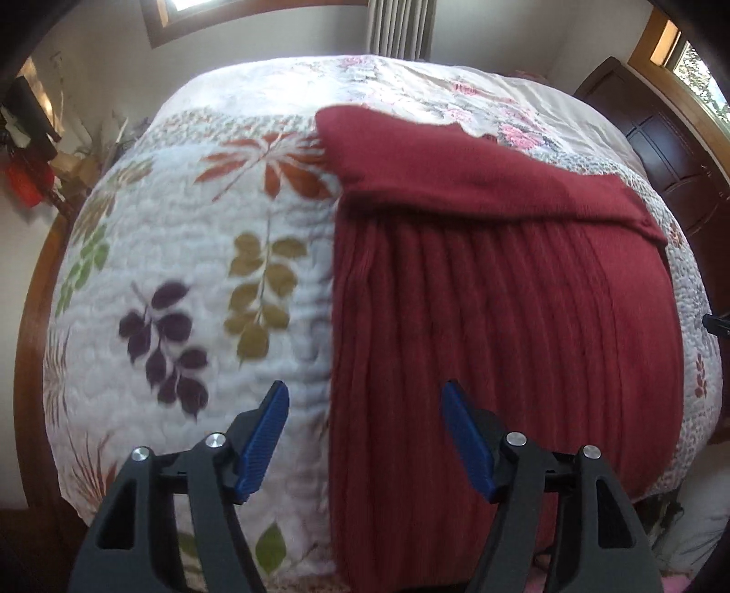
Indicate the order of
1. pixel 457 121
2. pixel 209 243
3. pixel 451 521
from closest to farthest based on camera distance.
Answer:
pixel 451 521 < pixel 209 243 < pixel 457 121

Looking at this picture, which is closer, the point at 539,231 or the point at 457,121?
the point at 539,231

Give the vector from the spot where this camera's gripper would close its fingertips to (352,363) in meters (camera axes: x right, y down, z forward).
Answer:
(-0.007, -0.005, 0.026)

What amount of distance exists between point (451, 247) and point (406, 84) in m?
0.86

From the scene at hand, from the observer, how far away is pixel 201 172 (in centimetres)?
19.0

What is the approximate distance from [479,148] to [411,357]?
22.6 cm

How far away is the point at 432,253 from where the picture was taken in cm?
19.0

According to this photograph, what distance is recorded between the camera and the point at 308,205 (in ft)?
0.67

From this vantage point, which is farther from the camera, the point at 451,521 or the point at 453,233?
the point at 453,233

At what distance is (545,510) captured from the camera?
132 mm

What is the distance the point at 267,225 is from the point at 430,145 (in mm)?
174

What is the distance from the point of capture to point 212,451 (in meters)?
0.07

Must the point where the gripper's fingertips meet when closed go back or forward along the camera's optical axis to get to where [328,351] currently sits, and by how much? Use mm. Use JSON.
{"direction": "forward", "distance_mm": 41}

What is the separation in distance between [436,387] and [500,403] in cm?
4.6

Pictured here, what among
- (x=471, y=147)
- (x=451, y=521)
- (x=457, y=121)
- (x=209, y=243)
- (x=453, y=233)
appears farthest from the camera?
(x=457, y=121)

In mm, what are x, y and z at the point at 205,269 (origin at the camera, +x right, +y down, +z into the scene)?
(-108, -28, 167)

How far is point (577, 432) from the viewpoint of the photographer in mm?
144

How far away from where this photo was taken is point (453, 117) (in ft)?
2.08

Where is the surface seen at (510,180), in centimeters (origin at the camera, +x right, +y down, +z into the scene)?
(13.3, -11.9, 21.1)

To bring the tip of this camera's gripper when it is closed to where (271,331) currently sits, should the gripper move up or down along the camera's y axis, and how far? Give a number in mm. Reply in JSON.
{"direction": "up", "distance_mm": 22}

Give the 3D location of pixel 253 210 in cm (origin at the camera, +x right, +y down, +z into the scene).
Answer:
(-8.5, -7.7, 19.2)

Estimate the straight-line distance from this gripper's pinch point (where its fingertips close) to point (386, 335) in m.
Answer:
0.04

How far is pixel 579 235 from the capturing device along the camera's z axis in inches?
7.66

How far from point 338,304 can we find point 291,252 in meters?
0.06

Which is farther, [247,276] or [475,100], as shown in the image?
[475,100]

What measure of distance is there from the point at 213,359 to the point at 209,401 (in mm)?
27

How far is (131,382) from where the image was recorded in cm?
13.0
